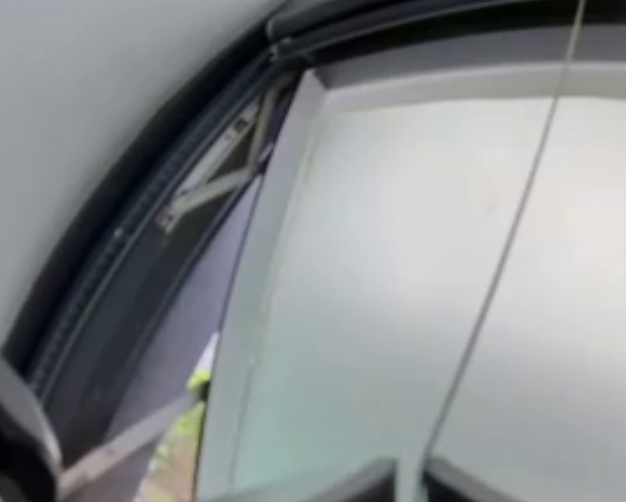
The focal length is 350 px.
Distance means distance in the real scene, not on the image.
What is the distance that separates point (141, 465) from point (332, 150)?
55.5cm

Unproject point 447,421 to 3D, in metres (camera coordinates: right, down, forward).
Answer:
(0.118, 0.157, 0.281)

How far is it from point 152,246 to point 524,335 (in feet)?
1.346

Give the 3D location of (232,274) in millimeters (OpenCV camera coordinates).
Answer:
(-120, 34, 535)

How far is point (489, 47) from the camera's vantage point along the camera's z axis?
31.5 cm

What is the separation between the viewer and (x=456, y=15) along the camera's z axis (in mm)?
297

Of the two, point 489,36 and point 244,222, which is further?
point 244,222

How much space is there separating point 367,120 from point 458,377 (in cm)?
34.6

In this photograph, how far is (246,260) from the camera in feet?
1.603

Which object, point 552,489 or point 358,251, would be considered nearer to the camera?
point 552,489

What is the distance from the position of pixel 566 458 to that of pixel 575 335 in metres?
0.105

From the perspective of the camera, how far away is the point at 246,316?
0.493m

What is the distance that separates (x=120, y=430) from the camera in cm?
42.5

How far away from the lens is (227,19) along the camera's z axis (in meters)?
0.500

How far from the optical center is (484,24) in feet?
0.955

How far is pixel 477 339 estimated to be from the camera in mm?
283
